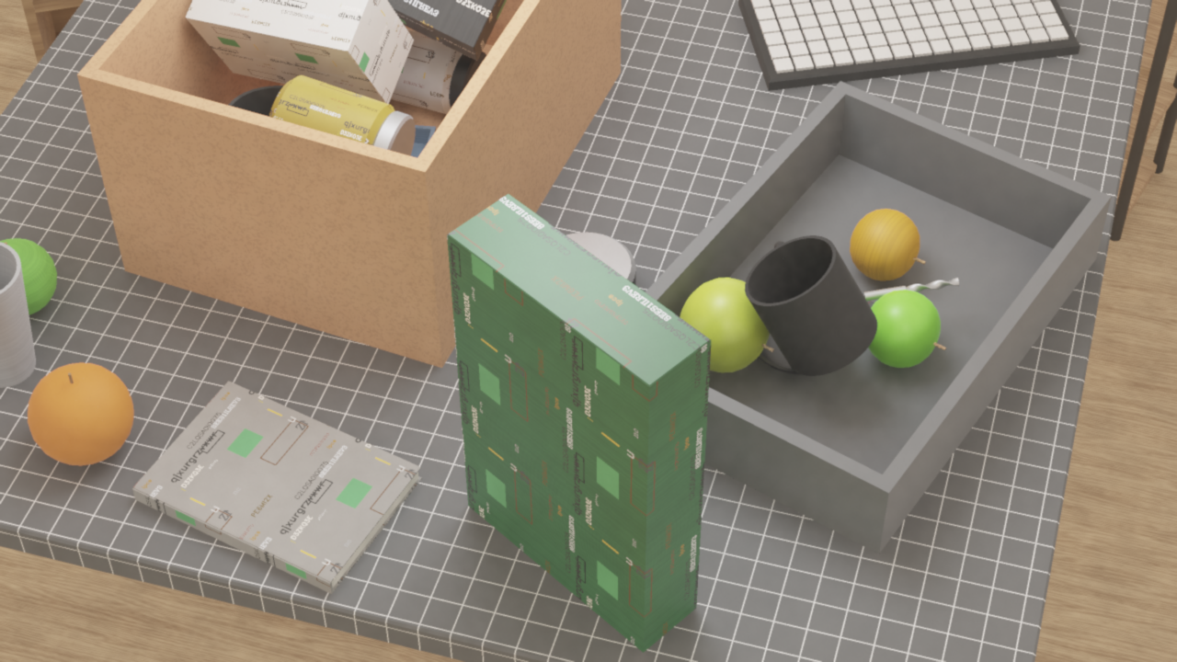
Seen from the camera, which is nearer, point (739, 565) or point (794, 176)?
point (739, 565)

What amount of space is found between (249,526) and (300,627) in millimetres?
996

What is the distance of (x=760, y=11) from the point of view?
1.998 m

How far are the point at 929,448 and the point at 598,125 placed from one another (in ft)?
1.653

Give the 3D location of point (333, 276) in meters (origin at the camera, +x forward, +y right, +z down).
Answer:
(1.685, -0.206, -0.044)

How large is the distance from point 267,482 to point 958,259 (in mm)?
619

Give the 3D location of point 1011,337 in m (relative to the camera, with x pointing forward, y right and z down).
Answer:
(1.650, 0.334, 0.005)

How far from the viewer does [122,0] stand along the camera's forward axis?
6.702 feet

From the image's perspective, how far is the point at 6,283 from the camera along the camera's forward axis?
1685mm

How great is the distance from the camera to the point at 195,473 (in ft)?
5.326

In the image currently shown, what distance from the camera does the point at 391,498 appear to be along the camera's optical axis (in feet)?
5.268

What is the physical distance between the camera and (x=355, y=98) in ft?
5.387

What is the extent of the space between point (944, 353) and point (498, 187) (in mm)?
392

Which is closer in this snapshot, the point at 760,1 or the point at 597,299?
the point at 597,299

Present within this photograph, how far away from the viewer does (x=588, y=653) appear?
1526 millimetres

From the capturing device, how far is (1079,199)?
1746mm

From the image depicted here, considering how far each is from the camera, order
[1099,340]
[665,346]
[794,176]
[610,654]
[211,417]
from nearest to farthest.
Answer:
[665,346] < [610,654] < [211,417] < [794,176] < [1099,340]
